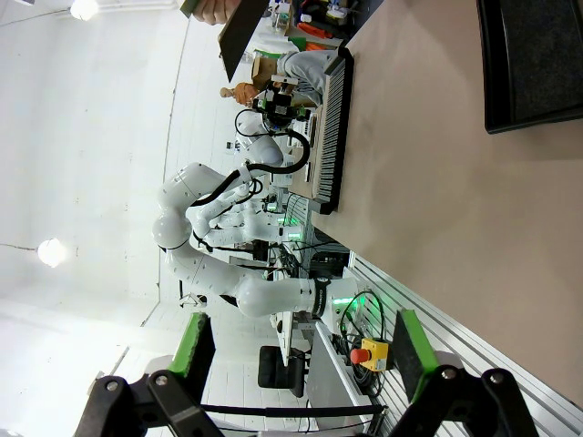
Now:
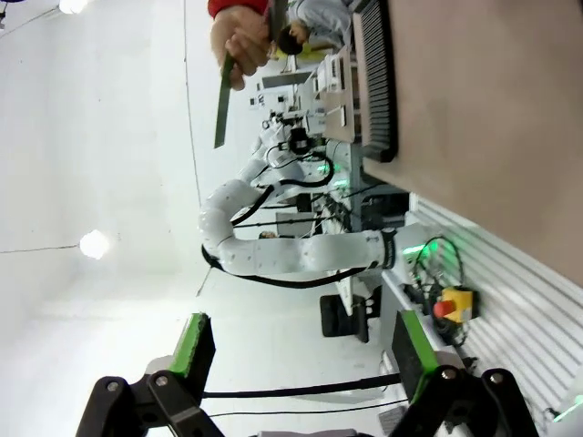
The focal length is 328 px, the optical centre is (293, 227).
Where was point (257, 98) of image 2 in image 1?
[233, 143]
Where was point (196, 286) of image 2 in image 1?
[142, 316]
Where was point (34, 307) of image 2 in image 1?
out of view
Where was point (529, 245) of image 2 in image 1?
[425, 289]
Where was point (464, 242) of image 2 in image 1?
[388, 298]
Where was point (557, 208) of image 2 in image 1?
[449, 254]
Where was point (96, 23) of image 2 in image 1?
[100, 34]
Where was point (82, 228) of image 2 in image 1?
[43, 233]
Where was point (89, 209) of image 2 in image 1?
[53, 217]
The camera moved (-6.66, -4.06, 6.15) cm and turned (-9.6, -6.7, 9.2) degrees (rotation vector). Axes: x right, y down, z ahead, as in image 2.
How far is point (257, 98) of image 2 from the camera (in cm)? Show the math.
Match in image 1: (233, 143)
Lens distortion: too large to triangulate
Depth ≈ 495.1 cm
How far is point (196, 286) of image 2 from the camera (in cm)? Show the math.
Match in image 1: (142, 316)
Lens distortion: too large to triangulate
Depth ≈ 528.5 cm
